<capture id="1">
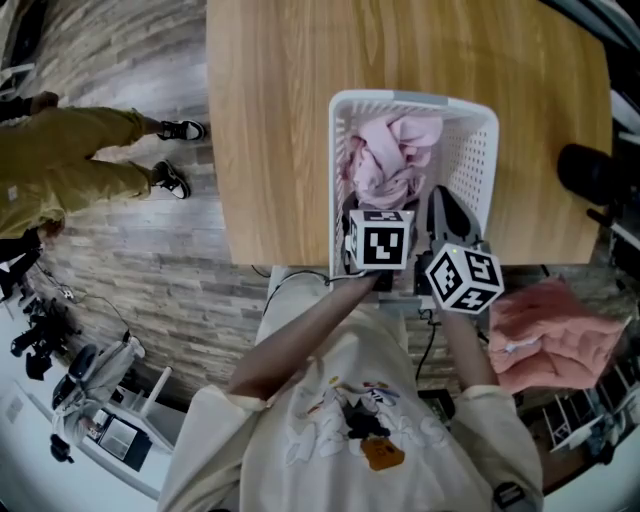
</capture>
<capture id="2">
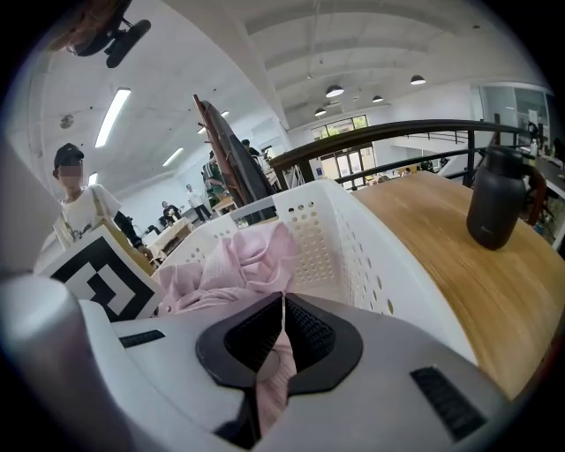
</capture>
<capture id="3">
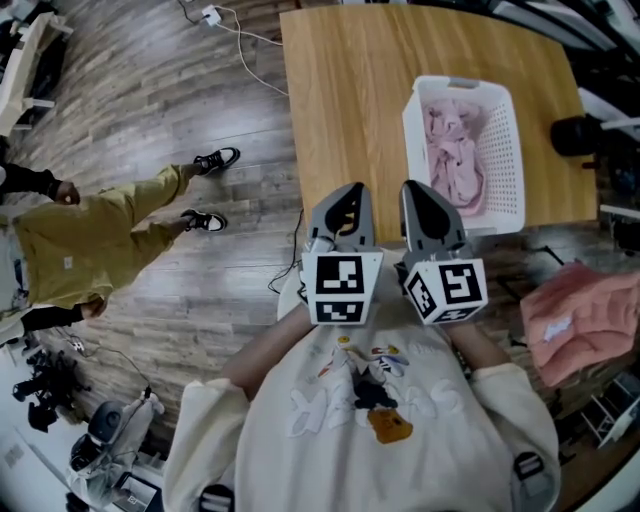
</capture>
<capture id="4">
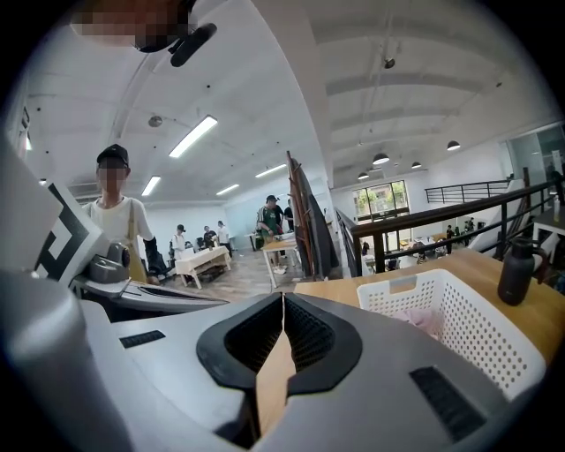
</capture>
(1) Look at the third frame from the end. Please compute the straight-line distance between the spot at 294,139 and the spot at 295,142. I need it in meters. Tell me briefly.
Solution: Roughly 0.17 metres.
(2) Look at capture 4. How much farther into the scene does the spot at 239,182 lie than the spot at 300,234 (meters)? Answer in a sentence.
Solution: My estimate is 4.33 metres.
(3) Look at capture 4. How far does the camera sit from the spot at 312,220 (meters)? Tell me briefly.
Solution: Maybe 1.13 metres.
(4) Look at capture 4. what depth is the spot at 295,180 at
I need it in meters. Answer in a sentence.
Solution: It's roughly 1.10 metres from the lens.
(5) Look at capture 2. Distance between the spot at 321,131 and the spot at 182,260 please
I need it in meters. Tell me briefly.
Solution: Just about 7.23 metres.
